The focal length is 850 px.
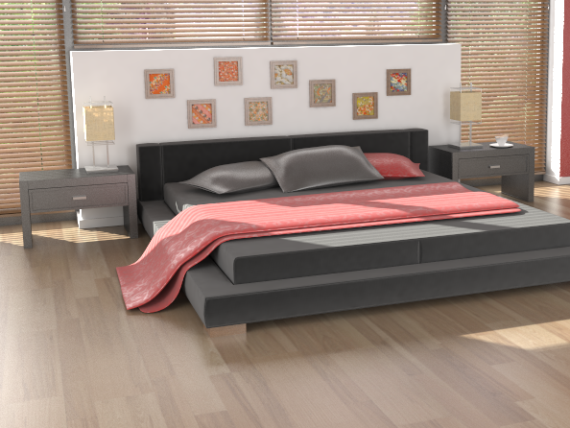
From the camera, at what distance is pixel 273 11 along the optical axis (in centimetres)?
629

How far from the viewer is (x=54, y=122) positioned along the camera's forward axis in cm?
603

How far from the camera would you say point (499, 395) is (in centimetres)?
308

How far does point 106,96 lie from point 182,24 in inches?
32.0

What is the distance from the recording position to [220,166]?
18.1ft

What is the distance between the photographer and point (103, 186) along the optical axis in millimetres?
5483

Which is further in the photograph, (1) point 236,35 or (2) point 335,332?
(1) point 236,35

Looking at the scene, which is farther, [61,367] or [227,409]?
[61,367]

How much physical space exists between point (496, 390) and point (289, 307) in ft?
3.44

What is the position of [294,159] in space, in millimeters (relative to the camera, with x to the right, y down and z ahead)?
(60, -353, 5523)

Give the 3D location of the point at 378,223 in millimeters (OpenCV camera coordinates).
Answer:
(483, 47, 4379)

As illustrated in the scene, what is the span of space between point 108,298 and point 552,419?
2.33m

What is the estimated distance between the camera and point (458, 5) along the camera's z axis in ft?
22.0

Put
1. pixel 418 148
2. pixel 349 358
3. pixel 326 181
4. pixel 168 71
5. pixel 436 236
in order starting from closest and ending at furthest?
pixel 349 358, pixel 436 236, pixel 326 181, pixel 168 71, pixel 418 148

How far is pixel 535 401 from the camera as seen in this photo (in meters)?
3.02

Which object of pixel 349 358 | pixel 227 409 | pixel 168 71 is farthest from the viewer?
pixel 168 71

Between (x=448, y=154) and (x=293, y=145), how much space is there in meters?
1.16

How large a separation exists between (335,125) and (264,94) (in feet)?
1.95

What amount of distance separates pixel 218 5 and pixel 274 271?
291 centimetres

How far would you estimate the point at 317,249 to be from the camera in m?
3.98

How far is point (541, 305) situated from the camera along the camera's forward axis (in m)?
4.04

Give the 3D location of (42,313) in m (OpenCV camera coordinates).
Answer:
(-1.15, 0.47, 4.17)

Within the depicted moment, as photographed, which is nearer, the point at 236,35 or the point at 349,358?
the point at 349,358
